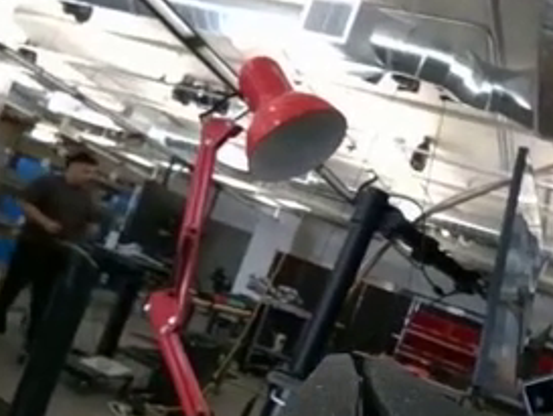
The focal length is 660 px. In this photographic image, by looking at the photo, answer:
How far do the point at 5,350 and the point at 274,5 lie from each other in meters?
3.005

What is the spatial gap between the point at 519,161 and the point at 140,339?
4.782 meters

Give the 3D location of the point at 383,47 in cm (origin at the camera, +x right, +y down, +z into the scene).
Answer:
(65.1, -95.8, 404.2)

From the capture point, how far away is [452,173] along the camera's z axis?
5425 millimetres

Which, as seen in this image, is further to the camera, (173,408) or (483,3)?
(173,408)

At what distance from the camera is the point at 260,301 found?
5.421 metres

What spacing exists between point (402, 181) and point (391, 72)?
5.032 feet

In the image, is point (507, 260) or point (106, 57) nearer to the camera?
point (507, 260)

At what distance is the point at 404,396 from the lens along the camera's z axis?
0.281 ft

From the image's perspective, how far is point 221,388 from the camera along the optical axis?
5.334 meters

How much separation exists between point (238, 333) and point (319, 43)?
2485 millimetres

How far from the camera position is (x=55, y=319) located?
265.2 cm

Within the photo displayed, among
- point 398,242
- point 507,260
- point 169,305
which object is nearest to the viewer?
point 169,305

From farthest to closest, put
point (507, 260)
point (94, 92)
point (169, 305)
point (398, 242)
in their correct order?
1. point (94, 92)
2. point (398, 242)
3. point (507, 260)
4. point (169, 305)

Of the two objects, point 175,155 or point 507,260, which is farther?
point 175,155

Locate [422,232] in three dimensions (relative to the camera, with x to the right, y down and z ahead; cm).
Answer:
(30.2, 5.1, 134.8)

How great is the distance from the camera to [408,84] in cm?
466.7

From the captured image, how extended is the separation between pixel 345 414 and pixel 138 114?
18.958 feet

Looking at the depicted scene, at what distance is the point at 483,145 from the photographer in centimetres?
507.9

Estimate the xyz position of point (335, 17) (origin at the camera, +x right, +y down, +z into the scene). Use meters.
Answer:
(0.364, -1.157, 4.131)

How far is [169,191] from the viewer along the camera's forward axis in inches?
198.20

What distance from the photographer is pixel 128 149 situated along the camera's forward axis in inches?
225.81

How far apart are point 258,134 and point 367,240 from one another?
0.579 metres
